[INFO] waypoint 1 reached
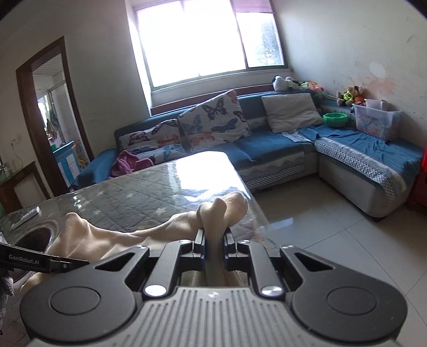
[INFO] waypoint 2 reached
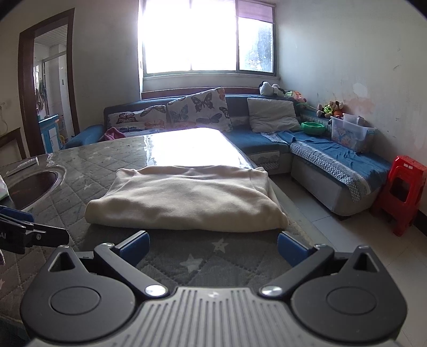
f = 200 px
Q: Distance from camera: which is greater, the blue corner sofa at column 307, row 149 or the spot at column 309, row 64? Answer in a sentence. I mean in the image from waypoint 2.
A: Of the blue corner sofa at column 307, row 149 and the spot at column 309, row 64, the one with the larger depth is the spot at column 309, row 64.
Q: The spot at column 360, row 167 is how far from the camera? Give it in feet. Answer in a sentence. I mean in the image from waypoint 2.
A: Seen from the camera, the spot at column 360, row 167 lies at a depth of 4 ft.
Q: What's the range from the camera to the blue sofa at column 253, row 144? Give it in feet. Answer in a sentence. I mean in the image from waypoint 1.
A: The camera sees the blue sofa at column 253, row 144 at a depth of 5 ft.
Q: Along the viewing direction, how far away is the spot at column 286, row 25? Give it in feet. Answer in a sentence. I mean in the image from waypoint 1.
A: The distance between the camera and the spot at column 286, row 25 comes out to 7 ft.
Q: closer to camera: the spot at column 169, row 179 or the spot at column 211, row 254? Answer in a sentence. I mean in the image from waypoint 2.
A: Of the spot at column 169, row 179 and the spot at column 211, row 254, the camera is closer to the spot at column 211, row 254.
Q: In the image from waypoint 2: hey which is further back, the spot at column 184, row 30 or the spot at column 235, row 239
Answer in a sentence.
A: Of the spot at column 184, row 30 and the spot at column 235, row 239, the one sitting further away is the spot at column 184, row 30.
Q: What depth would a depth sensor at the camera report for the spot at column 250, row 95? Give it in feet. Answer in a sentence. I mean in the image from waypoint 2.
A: The spot at column 250, row 95 has a depth from the camera of 7 ft.
